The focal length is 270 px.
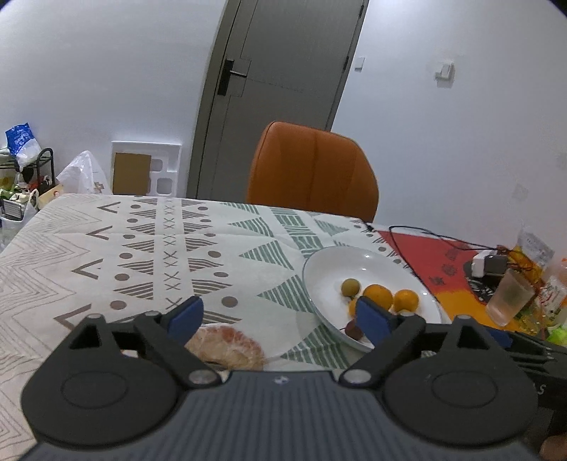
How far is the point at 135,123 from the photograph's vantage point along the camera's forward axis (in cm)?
132.6

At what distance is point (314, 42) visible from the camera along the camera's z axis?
135.3 centimetres

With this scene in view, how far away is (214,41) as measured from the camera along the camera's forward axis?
3.937 feet

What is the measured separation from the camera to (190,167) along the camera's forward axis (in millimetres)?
1593

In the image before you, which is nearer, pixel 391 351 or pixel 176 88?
pixel 391 351

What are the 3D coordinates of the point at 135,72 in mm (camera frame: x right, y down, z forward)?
(-859, -971, 1155)

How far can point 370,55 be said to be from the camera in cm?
128.6

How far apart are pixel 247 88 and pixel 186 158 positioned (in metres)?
0.583

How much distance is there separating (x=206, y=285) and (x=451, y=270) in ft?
1.840

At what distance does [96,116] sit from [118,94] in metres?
0.195

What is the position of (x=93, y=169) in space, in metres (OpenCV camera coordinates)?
(-1.095, -0.397, 1.222)

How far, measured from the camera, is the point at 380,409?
0.046m

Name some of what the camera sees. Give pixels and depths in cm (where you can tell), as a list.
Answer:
- red-and-orange mat [425, 248]: 60.7 cm
- tablecloth [106, 255]: 29.4 cm
- plastic cup [509, 301]
- orange chair [312, 170]: 83.1 cm
- plate [326, 270]: 36.7 cm

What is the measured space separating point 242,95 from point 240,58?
246mm

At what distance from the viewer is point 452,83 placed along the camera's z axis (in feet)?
2.590

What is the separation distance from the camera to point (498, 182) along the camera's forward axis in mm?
662

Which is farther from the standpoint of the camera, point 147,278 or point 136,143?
point 136,143

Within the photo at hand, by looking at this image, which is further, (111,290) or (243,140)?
(243,140)
